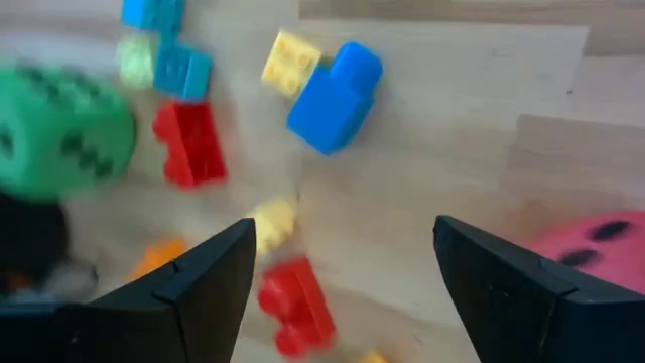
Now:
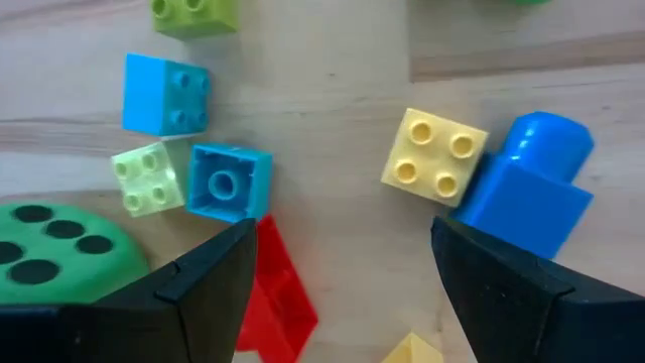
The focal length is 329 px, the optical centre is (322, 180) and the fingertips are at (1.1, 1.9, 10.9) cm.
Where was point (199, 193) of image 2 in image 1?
[160, 77]
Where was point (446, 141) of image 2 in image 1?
[295, 55]
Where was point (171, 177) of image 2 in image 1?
[148, 63]
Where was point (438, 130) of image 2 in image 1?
[292, 47]
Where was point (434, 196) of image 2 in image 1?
[285, 91]
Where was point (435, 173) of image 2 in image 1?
[287, 77]
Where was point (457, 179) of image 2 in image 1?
[298, 82]
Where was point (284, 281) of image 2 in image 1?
[205, 144]
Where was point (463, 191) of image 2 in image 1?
[300, 90]
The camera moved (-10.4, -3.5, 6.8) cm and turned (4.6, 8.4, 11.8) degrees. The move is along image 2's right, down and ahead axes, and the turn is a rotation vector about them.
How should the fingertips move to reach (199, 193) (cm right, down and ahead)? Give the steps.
In image 1: (160, 77)
Lens distortion: small
Corrected for the turn = (160, 77) rotated by (-4.6, -8.4, -11.8) degrees = (82, 140)
Disparity in x = 82 - 199 = -117 px
Pixels from centre = 82 - 322 = -240 px
Depth = (focal length * move right - pixels from centre * move ahead) / disparity = (329 * (-10.4) - (-240) * 6.8) / (-117) = (-3421.6 - (-1632)) / (-117) = -1789.6 / (-117) = 15.3 cm
Right of the camera = (x - centre x) * depth / focal length = (199 - 322) * 15.3 / 329 = -5.7 cm
Down from the camera = (y - centre y) * depth / focal length = (193 - 180) * 15.3 / 329 = 0.6 cm
Offset = (right, down, depth) - fingertips = (-5.7, 0.6, 15.3) - (1.1, 1.9, 10.9) = (-6.8, -1.3, 4.4) cm
Between the fingers? no
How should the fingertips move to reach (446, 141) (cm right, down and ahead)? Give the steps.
In image 1: (295, 55)
Lens distortion: small
Corrected for the turn = (295, 55) rotated by (-4.6, -8.4, -11.8) degrees = (225, 94)
Disparity in x = 225 - 446 = -221 px
Pixels from centre = 225 - 322 = -97 px
Depth = (focal length * move right - pixels from centre * move ahead) / disparity = (329 * (-10.4) - (-97) * 6.8) / (-221) = (-3421.6 - (-659.6)) / (-221) = -2762 / (-221) = 12.5 cm
Right of the camera = (x - centre x) * depth / focal length = (446 - 322) * 12.5 / 329 = 4.7 cm
Down from the camera = (y - centre y) * depth / focal length = (141 - 180) * 12.5 / 329 = -1.5 cm
Offset = (right, down, depth) - fingertips = (4.7, -1.5, 12.5) - (1.1, 1.9, 10.9) = (3.6, -3.4, 1.6) cm
Between the fingers? no
